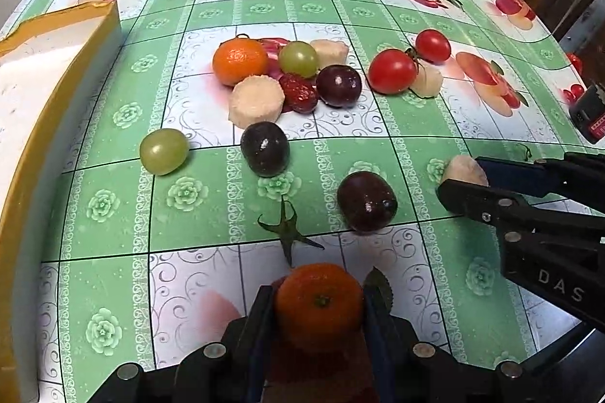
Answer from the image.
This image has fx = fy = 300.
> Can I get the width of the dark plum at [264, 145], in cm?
2.3 cm
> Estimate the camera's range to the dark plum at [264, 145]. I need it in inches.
5.5 in
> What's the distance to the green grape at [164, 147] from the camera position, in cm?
13.3 cm
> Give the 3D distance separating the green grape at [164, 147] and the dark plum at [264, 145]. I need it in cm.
5.1 cm
